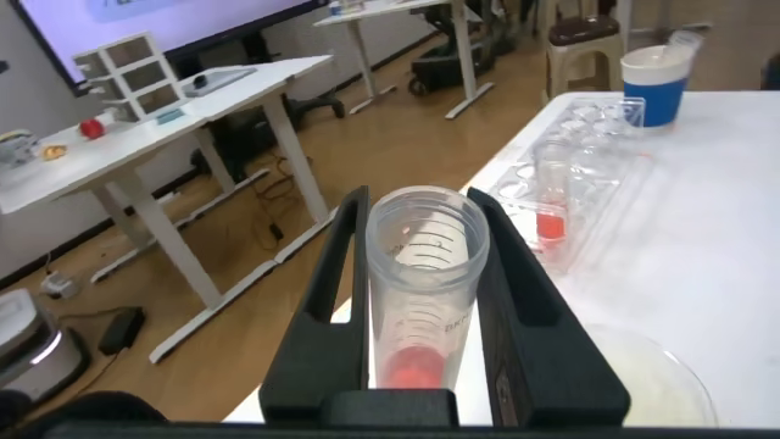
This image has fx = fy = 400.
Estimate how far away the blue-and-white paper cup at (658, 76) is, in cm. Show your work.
Physical size ≈ 10.5 cm
Edge pixels: (658, 45), (658, 126)
Apparent size = 126 - 45 = 81 px
Depth = focal length × physical size / apparent size = 400 × 10.5 / 81 = 51.9 cm
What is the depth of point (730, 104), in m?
0.527
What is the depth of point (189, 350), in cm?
146.5
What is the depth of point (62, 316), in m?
1.907
